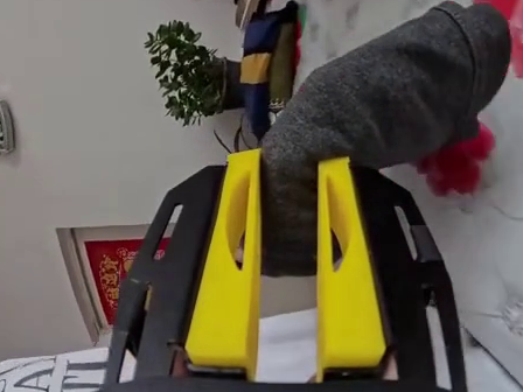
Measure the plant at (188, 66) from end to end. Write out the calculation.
Real size ≈ 41.9 cm
Edges: (174, 22), (205, 116)
Apparent size = sqrt((205 - 174)^2 + (116 - 22)^2) = 99 px
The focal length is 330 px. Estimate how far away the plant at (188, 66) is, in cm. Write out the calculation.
Distance from the camera = focal length * real size / apparent size = 330 * 41.9 / 99 = 139.7 cm
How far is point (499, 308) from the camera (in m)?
0.26
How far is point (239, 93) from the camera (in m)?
1.35
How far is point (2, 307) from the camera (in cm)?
202.9
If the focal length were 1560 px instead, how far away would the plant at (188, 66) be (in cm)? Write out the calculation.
Distance from the camera = focal length * real size / apparent size = 1560 * 41.9 / 99 = 660.2 cm
